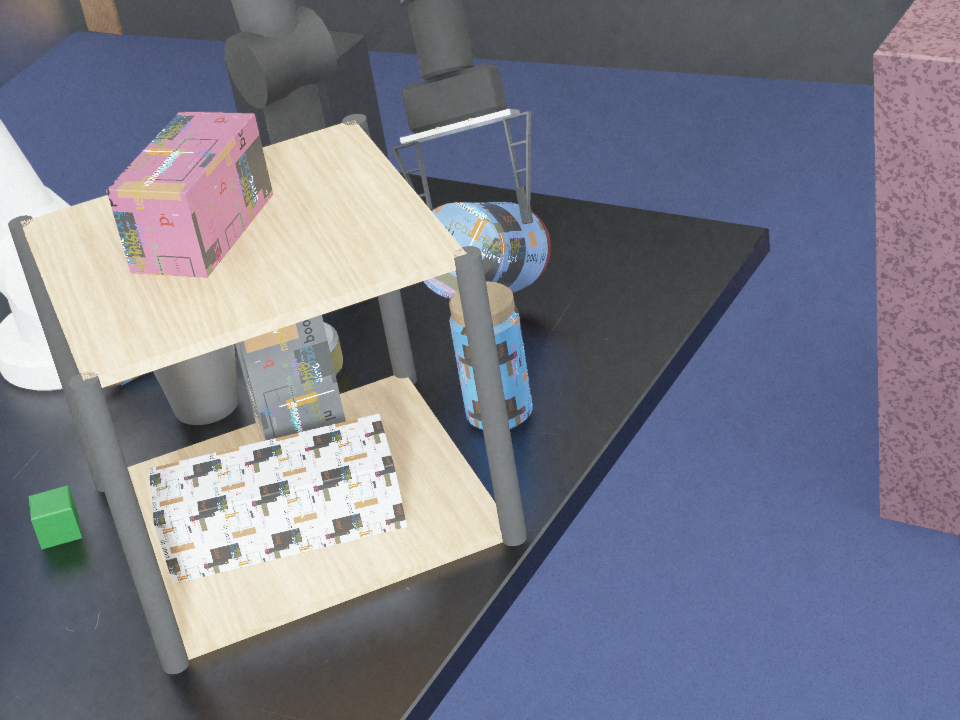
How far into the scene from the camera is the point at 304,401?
1.52 metres

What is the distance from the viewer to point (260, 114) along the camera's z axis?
2.85 metres

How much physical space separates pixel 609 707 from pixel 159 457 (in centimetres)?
116.2

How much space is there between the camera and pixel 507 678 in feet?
8.72

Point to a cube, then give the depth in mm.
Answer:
(55, 517), 1525 mm

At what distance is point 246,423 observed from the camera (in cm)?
165.3

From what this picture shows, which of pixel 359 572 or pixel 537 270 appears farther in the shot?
pixel 537 270

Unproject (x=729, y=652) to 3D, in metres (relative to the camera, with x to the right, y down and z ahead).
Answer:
(0.371, 0.435, 2.640)

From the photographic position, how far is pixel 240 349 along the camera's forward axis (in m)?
1.49

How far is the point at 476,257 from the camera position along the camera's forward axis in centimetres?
130.4

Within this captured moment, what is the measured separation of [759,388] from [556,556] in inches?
21.55

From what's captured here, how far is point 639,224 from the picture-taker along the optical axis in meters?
1.85

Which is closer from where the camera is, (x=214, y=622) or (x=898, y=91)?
(x=214, y=622)

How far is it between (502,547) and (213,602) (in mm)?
239

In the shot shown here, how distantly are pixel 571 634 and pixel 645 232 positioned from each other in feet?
3.42

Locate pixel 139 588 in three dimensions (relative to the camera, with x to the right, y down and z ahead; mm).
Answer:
(-257, 173, 1339)

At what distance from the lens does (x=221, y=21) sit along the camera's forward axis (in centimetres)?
473.9

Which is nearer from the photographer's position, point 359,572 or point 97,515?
point 359,572
